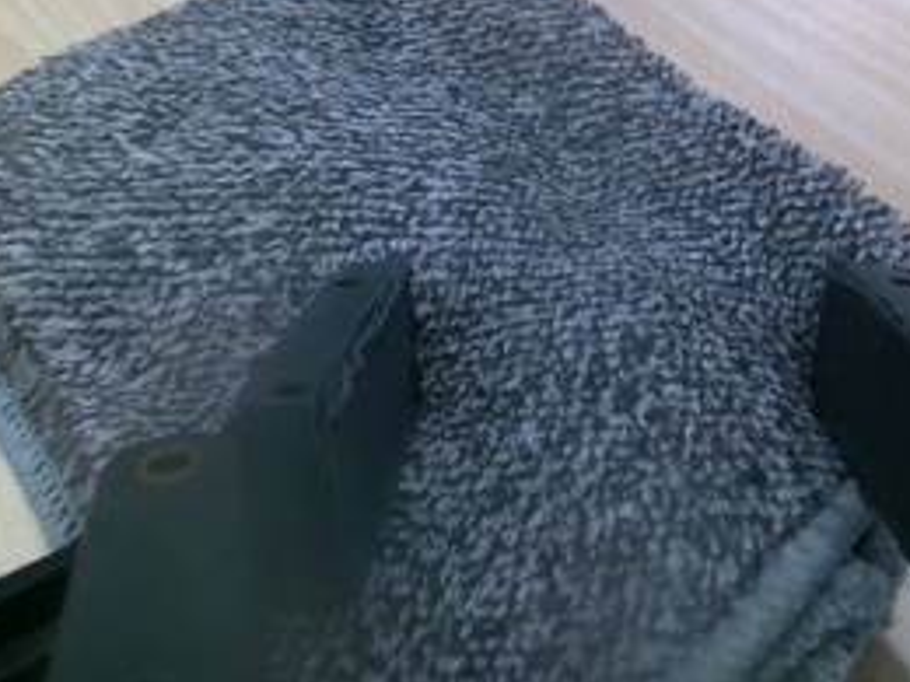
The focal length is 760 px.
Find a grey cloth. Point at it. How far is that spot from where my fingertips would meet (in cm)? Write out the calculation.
Where the fingertips would meet: pixel (612, 312), depth ~ 11.2 cm
Grey cloth: pixel (390, 103), depth ~ 11.1 cm
Ahead = object depth - fingertip depth = 11.1 - 11.2 = -0.1 cm
Right of the fingertips ~ -3.2 cm
Down from the fingertips ~ -3.1 cm
Total distance = sqrt(ahead**2 + right**2 + down**2) = sqrt((-0.1)**2 + (-3.2)**2 + (-3.1)**2) = 4.5 cm
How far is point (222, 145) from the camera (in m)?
0.104
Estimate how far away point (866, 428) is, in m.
0.079
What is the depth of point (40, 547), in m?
0.102
